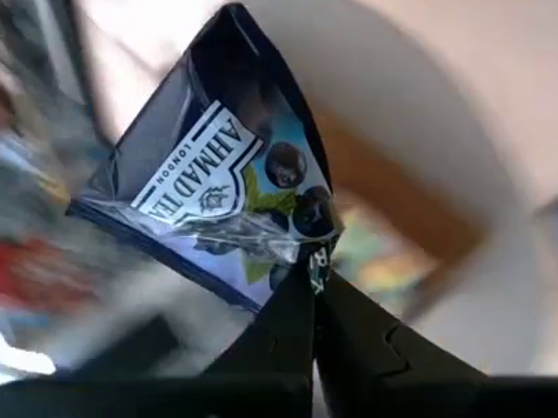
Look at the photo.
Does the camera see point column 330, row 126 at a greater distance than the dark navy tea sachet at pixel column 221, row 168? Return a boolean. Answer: True
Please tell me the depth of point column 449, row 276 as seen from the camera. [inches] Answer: 11.0in
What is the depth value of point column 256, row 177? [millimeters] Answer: 102mm
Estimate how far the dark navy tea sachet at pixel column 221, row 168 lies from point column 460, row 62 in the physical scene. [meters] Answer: 0.163m
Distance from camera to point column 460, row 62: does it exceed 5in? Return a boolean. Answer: True
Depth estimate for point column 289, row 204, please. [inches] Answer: 4.0in
